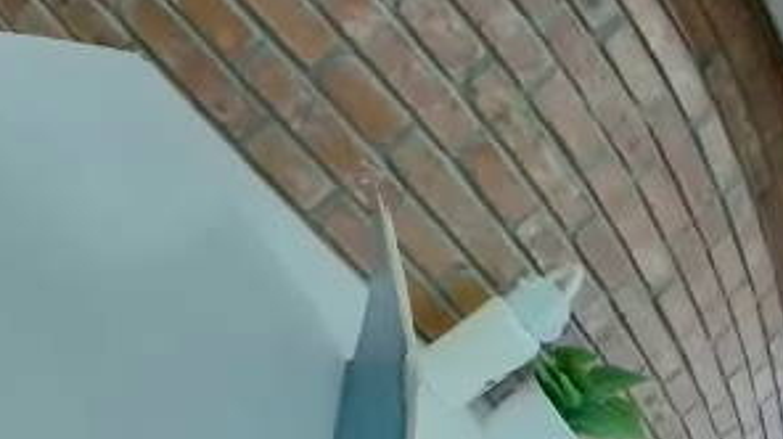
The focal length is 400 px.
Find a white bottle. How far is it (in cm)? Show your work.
Location: (517, 323)
Edges: (485, 302), (526, 361)
Apparent size = sqrt((526 - 485)**2 + (361 - 302)**2) = 72 px
Physical size ~ 8.3 cm
Distance from the camera = focal length * physical size / apparent size = 400 * 8.3 / 72 = 46.1 cm
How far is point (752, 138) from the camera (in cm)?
49.1
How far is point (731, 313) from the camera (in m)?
0.602
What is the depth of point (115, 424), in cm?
14.3
